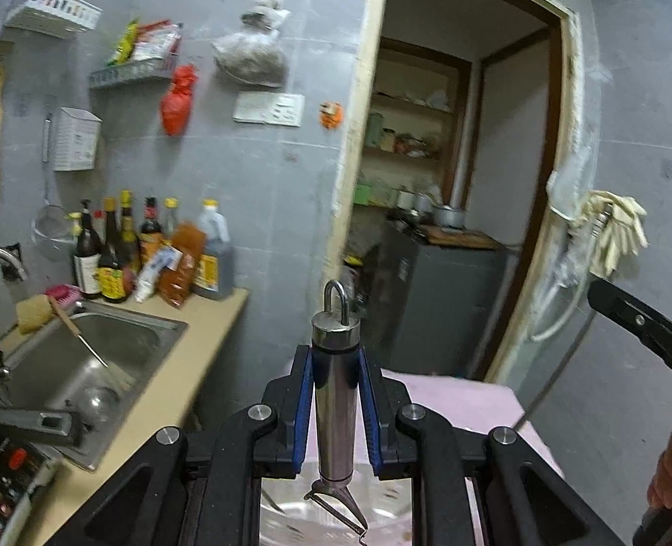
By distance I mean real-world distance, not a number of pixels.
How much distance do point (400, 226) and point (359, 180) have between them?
63.6 centimetres

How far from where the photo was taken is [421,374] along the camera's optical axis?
1.41 m

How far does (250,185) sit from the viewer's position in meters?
0.73

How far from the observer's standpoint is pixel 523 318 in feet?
2.99

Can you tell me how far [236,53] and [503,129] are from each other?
1436 millimetres

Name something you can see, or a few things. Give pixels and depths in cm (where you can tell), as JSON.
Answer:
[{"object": "steel peeler", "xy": [336, 394], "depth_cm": 11.2}, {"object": "steel sink", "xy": [89, 362], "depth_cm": 51.0}, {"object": "counter", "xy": [177, 377], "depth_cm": 45.7}, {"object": "open doorway", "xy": [457, 191], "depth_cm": 187.4}, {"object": "pink cloth", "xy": [501, 406], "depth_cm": 51.1}, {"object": "white utensil holder", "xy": [77, 140]}]

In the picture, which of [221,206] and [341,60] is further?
[221,206]

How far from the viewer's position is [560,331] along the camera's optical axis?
0.83 meters

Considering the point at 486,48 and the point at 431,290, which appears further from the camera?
the point at 486,48

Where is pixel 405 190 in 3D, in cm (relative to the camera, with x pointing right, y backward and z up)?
(48.8, -203.0, 58.2)

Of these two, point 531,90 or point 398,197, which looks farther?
point 398,197

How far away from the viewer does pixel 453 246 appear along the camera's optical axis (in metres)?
1.20

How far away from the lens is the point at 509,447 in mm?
60

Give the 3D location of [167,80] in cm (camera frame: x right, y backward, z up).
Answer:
(-46.2, -60.9, 53.3)

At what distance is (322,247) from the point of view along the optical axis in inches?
31.69

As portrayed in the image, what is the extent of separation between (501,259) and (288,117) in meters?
1.09

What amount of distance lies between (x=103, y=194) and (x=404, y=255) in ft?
3.92

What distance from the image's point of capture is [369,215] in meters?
2.10
